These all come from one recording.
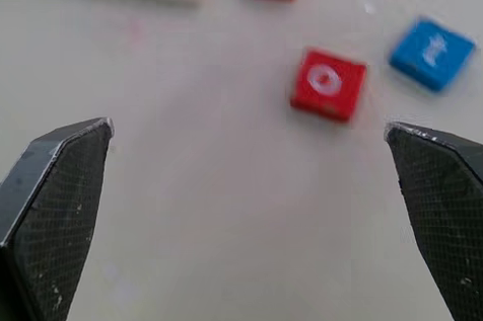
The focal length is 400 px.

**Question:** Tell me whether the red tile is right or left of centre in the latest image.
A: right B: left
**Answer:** A

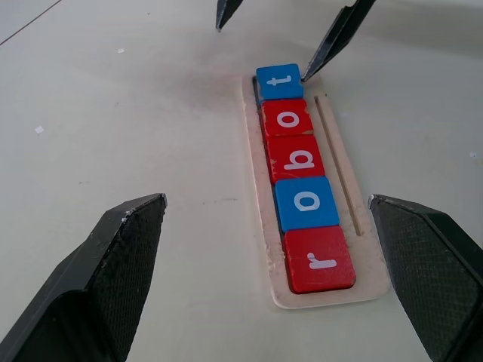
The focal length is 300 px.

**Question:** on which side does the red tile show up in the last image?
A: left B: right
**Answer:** B

